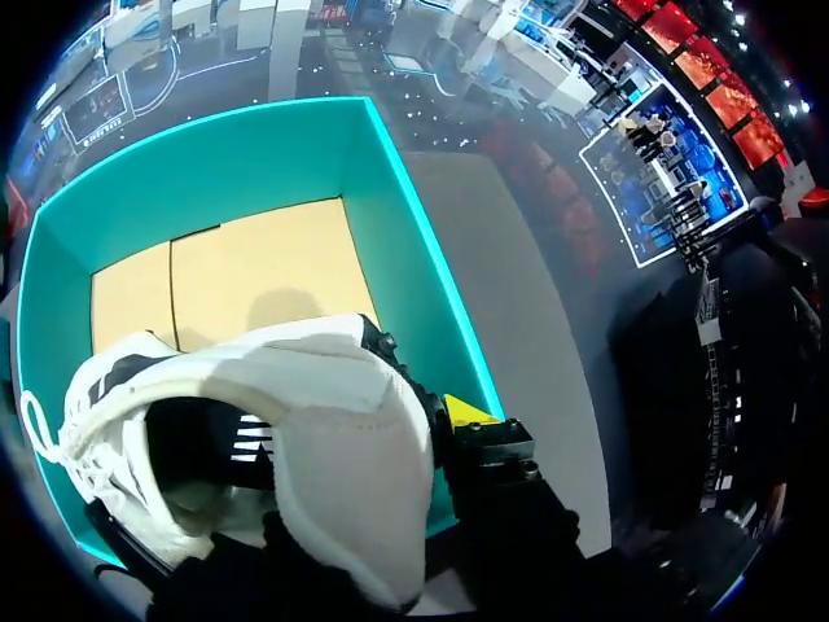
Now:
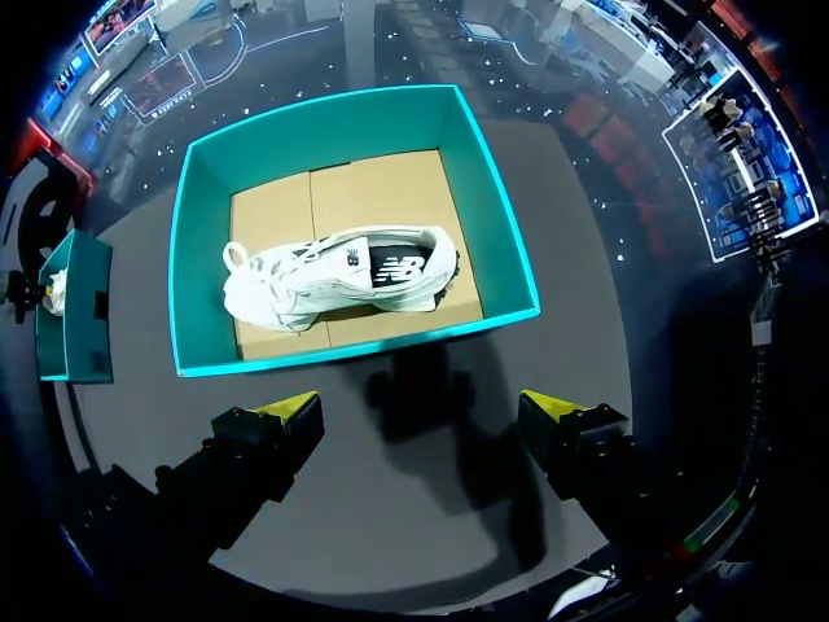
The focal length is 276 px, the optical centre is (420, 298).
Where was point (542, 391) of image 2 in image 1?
hidden
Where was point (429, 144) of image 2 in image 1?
[329, 191]
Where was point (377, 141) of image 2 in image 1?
[253, 192]
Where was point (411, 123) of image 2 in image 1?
[299, 161]
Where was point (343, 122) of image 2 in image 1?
[200, 166]
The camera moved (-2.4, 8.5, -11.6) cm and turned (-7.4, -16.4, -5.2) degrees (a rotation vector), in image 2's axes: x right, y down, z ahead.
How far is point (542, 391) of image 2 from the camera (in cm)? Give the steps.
In image 1: hidden, so can't triangulate
Depth by eye ~ 36.7 cm
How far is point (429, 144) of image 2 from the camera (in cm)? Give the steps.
In image 1: (329, 191)
Lens distortion: too large to triangulate
Depth by eye ~ 38.7 cm
